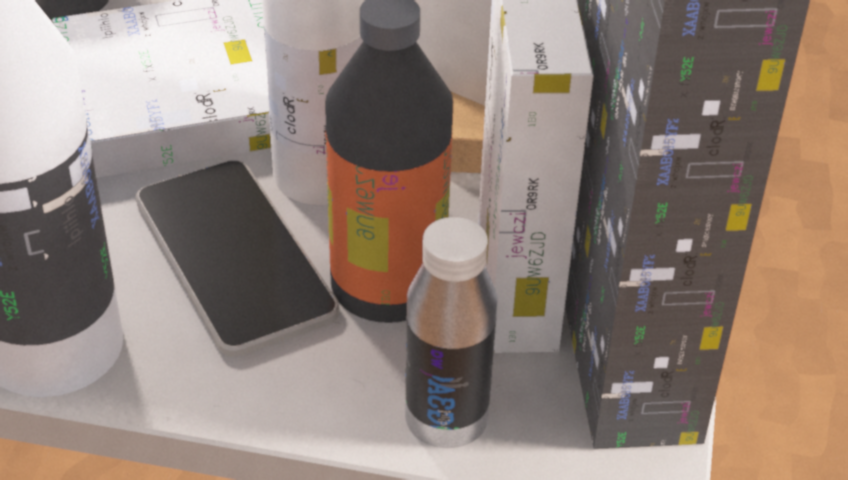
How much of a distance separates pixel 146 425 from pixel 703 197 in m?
0.32

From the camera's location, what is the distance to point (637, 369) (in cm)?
72.9

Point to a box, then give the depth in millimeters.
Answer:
[533,164], 724 millimeters

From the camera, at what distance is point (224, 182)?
90.3 cm

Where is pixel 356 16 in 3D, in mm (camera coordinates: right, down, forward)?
(-37, -123, 821)

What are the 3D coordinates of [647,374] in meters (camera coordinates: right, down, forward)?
(0.110, 0.066, 0.732)

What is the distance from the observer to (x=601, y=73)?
71.1 cm

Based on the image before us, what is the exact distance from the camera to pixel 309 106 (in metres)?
0.85

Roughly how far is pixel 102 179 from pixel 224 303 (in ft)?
0.46

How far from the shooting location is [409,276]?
31.90 inches

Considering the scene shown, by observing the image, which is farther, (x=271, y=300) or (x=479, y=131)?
(x=479, y=131)

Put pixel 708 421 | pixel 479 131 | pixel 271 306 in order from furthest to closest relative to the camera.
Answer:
pixel 479 131 → pixel 271 306 → pixel 708 421

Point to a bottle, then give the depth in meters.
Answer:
[450, 336], 0.711 meters

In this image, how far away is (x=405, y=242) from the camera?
31.16 inches

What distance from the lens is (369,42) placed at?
2.386ft

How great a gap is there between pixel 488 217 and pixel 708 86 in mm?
224

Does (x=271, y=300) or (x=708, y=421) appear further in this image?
(x=271, y=300)

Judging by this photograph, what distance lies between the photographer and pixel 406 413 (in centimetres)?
77.5

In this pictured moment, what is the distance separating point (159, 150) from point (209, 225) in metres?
0.07
